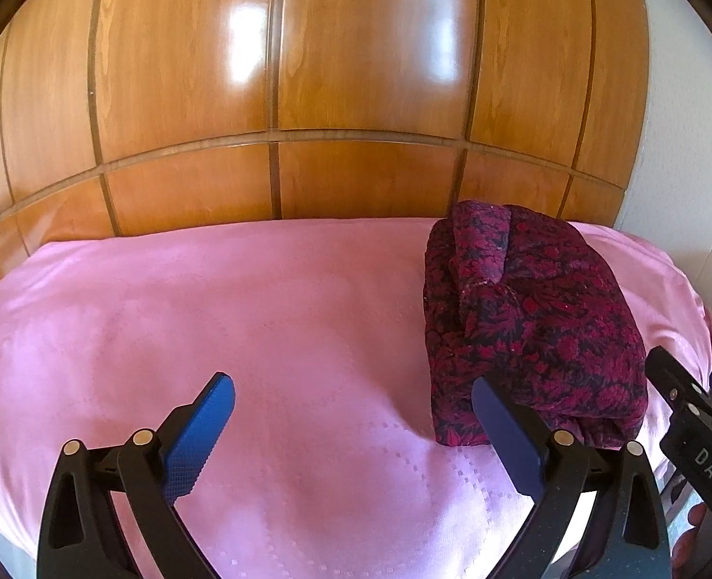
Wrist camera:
The point at (316, 383) is at a depth of 9.6 inches.
The point at (503, 360) is at a depth of 5.5 inches.
The point at (327, 77) is at a depth of 16.2 inches.
The point at (182, 176) is at a depth of 18.4 inches.
